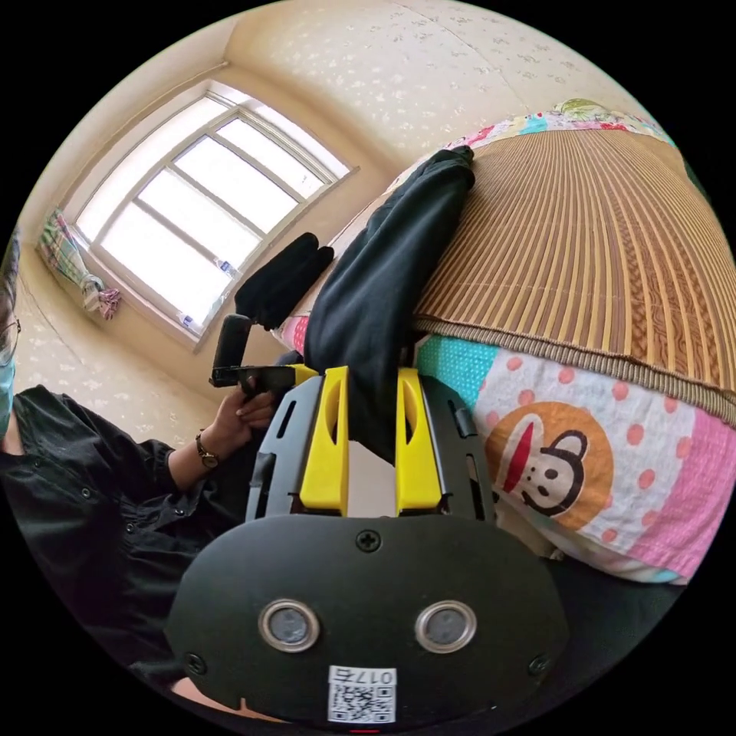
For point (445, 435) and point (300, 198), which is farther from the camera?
point (300, 198)
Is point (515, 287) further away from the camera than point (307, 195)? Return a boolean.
false
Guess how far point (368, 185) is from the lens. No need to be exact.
1.5 meters
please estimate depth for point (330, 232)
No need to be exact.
1.5 meters
